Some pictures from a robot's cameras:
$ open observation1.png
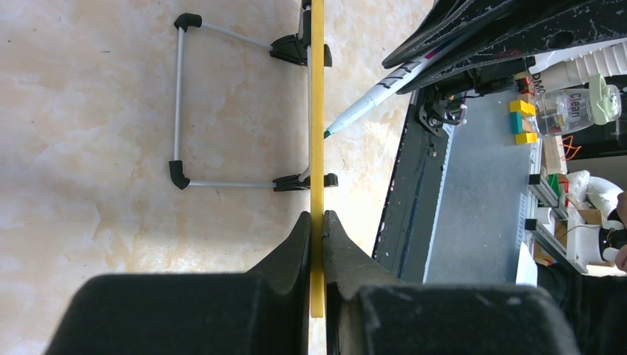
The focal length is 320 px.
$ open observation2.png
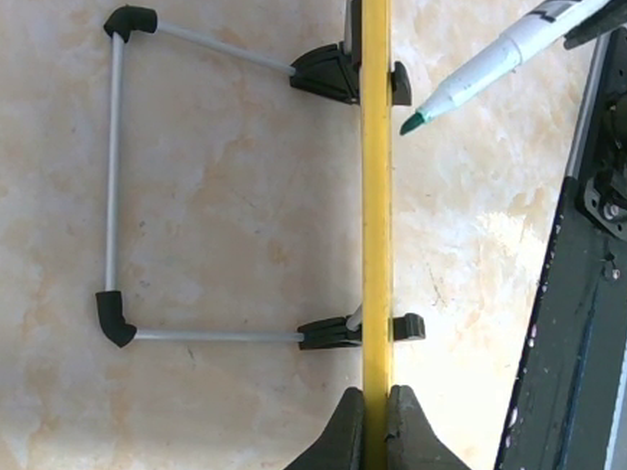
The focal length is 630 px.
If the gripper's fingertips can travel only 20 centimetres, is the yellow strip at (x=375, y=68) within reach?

Yep

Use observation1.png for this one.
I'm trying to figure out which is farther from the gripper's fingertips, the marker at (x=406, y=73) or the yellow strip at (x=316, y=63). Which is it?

marker

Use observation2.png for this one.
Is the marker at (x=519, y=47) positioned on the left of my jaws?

Nope

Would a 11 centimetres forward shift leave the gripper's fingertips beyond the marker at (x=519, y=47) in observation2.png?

Yep

